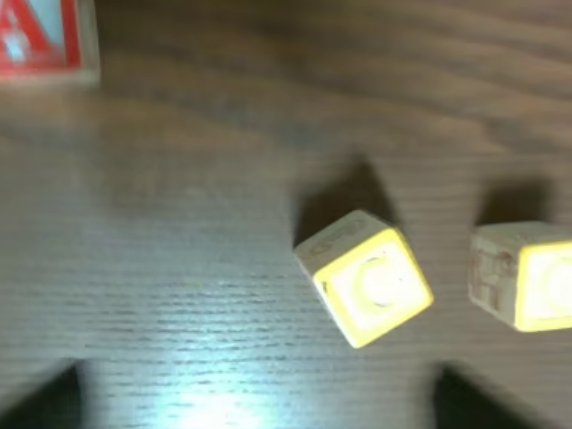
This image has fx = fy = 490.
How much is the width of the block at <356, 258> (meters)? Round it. 0.03
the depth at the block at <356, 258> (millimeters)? 149
